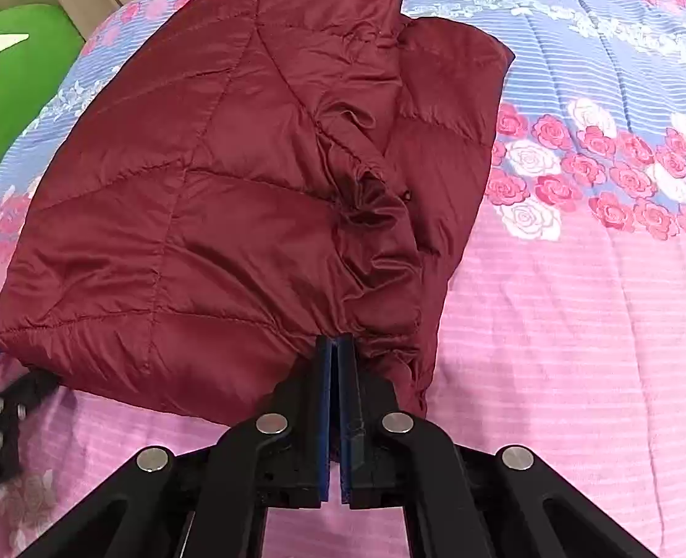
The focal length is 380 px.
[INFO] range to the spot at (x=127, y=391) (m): 0.137
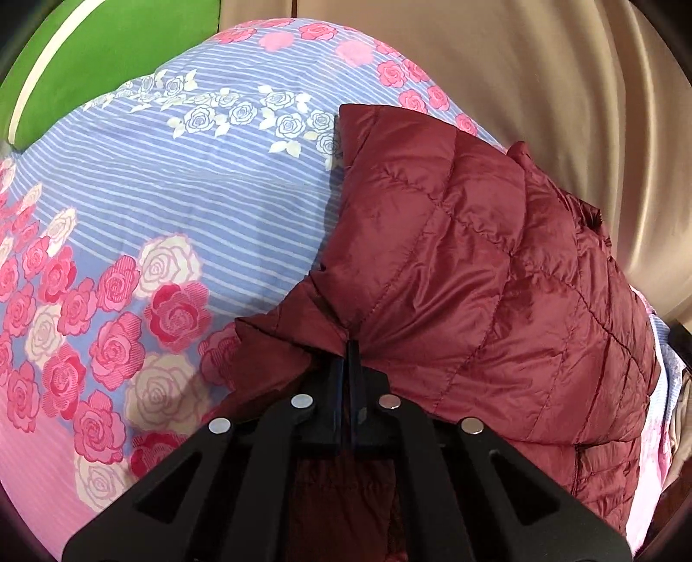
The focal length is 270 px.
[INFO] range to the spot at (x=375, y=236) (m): 0.117
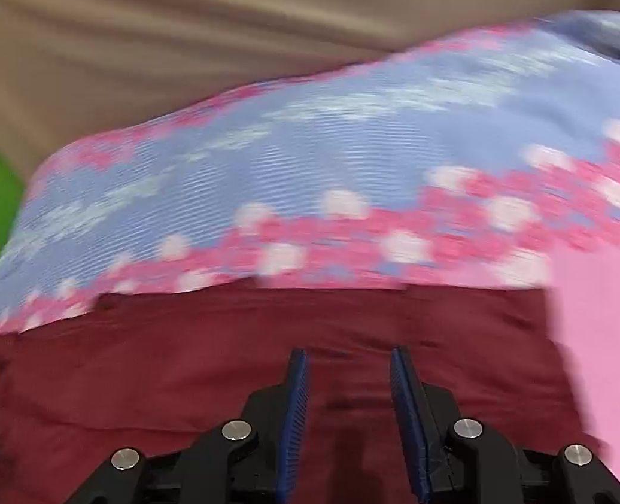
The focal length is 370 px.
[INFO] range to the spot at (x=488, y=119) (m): 0.326
